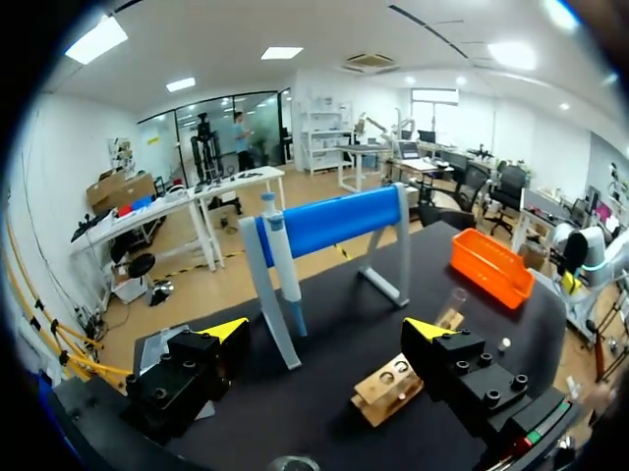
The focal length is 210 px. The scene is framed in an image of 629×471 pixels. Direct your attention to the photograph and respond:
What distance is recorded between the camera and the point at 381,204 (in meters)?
0.351

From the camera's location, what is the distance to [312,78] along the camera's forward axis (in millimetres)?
3614

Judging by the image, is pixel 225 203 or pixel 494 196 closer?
pixel 494 196

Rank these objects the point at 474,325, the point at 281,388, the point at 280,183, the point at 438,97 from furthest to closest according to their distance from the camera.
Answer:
the point at 438,97 → the point at 280,183 → the point at 474,325 → the point at 281,388

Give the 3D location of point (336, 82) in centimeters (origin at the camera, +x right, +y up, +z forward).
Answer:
(27.6, 391.5, 388.5)

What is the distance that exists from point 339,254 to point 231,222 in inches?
65.10

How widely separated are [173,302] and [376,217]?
1851 mm

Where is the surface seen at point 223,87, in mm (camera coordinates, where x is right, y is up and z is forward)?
(-2602, 4059, 3726)

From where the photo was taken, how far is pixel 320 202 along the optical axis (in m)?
0.301

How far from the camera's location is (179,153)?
407.0cm

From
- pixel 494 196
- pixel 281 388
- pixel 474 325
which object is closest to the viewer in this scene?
pixel 281 388

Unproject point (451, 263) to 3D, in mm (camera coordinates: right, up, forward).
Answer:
(396, -56, 568)

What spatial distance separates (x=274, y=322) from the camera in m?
0.295

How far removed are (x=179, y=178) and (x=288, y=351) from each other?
19.348 feet

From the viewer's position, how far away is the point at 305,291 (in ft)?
1.683

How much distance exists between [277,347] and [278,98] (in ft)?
20.183

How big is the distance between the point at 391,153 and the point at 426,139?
3.337 meters

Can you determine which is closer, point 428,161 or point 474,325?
point 474,325

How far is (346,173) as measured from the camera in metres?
4.517

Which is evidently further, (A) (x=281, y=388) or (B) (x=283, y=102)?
(B) (x=283, y=102)

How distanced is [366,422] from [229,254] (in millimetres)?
2078

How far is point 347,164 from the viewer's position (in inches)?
190.71

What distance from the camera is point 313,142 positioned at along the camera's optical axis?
419.9cm
